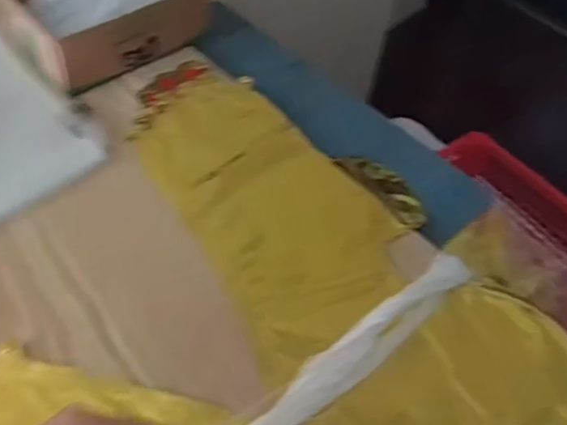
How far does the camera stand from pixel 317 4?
162.7 centimetres

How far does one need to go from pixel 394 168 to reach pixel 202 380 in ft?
0.934

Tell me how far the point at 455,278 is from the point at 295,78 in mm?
300

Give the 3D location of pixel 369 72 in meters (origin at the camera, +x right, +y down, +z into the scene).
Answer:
(0.221, -0.365, 1.623)

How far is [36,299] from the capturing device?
467 mm

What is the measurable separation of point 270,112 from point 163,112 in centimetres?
10.4

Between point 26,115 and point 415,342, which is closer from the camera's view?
point 415,342

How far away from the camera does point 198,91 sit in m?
0.623

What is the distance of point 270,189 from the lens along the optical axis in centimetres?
55.0

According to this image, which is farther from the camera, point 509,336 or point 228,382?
point 509,336

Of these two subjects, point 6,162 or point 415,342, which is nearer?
point 415,342

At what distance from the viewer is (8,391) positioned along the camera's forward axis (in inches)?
16.74

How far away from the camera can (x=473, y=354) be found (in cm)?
48.5

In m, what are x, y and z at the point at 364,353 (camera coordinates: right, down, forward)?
(0.056, 0.097, 0.464)

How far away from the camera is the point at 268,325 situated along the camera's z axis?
18.79 inches

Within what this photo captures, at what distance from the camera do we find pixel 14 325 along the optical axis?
1.482 ft

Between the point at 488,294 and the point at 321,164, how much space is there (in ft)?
0.584

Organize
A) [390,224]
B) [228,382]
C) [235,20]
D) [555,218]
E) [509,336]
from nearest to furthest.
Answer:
[228,382], [509,336], [390,224], [235,20], [555,218]

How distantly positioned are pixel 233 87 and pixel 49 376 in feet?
1.072

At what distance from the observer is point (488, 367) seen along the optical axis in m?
0.483

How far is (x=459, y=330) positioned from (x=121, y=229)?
271mm

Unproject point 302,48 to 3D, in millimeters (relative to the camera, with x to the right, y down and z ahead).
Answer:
(51, -453, 1705)

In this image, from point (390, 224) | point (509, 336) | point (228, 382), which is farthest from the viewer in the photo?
point (390, 224)
